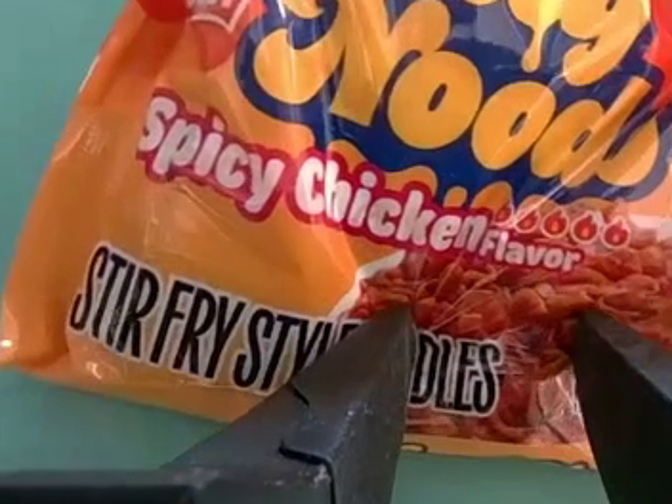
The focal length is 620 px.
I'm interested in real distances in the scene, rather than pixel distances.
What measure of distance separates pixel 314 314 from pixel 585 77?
55 millimetres

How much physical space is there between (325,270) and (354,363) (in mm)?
18

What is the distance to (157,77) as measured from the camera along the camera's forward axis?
3.95 inches

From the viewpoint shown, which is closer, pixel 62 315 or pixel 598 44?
pixel 598 44

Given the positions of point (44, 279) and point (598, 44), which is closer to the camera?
point (598, 44)

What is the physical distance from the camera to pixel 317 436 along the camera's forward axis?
6.5 centimetres

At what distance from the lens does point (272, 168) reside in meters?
0.094

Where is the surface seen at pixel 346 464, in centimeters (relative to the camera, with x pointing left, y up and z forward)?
(-0.1, -2.2, 6.6)

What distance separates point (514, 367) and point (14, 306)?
0.082 metres

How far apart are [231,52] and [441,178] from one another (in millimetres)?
35

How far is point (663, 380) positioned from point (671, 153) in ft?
0.126

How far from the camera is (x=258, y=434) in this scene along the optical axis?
67 mm

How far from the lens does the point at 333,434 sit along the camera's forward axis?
0.065 m

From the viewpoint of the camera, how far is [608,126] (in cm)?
9.0

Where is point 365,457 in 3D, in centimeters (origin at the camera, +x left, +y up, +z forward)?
(-0.4, -2.4, 7.5)

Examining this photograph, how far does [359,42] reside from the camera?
0.300 ft

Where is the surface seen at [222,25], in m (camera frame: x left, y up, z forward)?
(0.016, 0.032, 0.093)

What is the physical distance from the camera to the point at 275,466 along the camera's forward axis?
0.060 meters

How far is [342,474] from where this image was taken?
64mm

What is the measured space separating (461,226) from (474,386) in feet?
0.089
